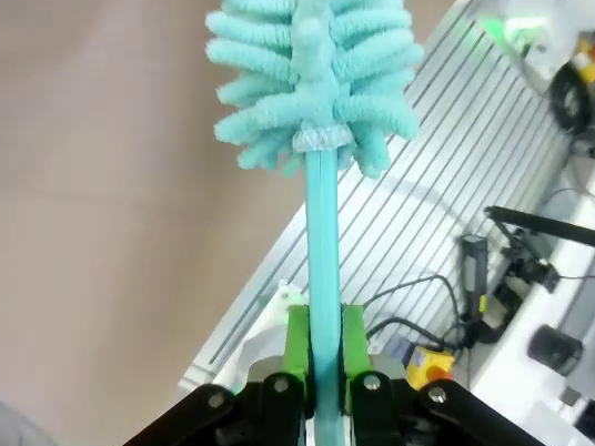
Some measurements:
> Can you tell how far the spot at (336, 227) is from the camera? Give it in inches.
The spot at (336, 227) sits about 4.9 inches away.
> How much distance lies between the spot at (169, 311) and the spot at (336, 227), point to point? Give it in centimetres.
Estimated: 35.9 centimetres.
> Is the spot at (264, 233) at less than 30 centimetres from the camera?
No.
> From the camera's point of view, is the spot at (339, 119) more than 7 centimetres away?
Yes.
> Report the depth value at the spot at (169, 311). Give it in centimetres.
Maybe 43.3 centimetres.
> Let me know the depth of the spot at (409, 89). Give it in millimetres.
620 millimetres from the camera.
